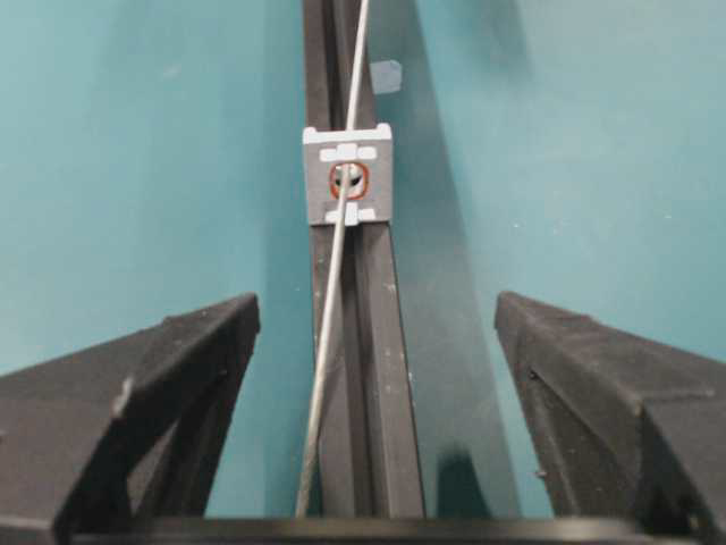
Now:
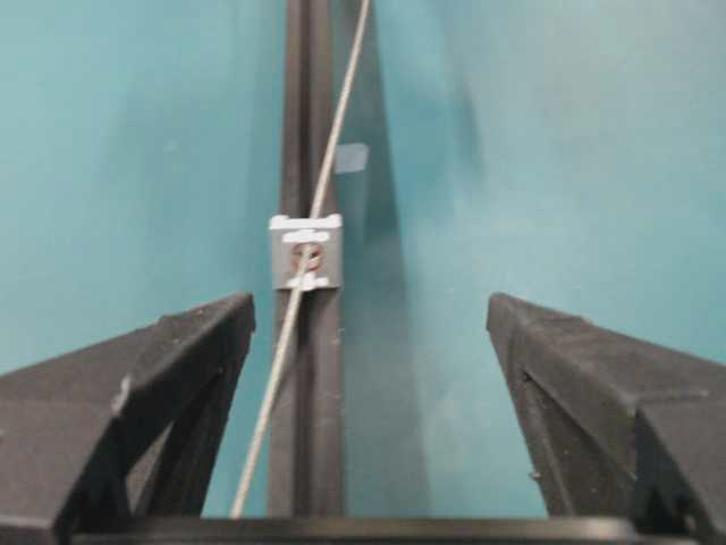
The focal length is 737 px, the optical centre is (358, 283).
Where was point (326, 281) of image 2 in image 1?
[373, 212]
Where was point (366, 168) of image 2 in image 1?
[403, 86]
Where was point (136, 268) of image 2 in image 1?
[139, 214]
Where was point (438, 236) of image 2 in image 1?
[496, 161]
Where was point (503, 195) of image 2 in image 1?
[568, 110]
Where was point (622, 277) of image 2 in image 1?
[720, 199]
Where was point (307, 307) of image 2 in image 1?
[353, 246]
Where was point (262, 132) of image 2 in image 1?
[279, 51]
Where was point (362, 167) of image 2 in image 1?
[398, 87]
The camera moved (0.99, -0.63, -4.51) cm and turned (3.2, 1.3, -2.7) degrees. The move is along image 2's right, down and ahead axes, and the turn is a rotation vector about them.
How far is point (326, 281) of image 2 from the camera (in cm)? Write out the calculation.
Match in image 1: (373, 212)
Lens distortion: small
Without the rotation = (373, 212) rotated by (-3.2, -1.3, 2.7) degrees = (359, 254)
Disparity in x = 359 − 326 = 33 px
Pixels from centre = 359 − 358 = 1 px
Depth = (focal length × move right − pixels from centre × move ahead) / disparity = (737 × 0.99 − 1 × (-4.51)) / 33 = (729.63 − (-4.51)) / 33 = 734.14 / 33 = 22.2 cm
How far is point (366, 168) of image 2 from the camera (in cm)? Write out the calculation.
Match in image 1: (403, 86)
Lens distortion: small
Without the rotation = (403, 86) rotated by (-3.2, -1.3, 2.7) degrees = (394, 132)
Disparity in y = 132 − 168 = -36 px
Pixels from centre = 132 − 283 = -151 px
Depth = (focal length × move down − pixels from centre × move ahead) / disparity = (737 × (-0.63) − (-151) × (-4.51)) / (-36) = (-464.31 − 681.01) / (-36) = -1145.32 / (-36) = 31.8 cm
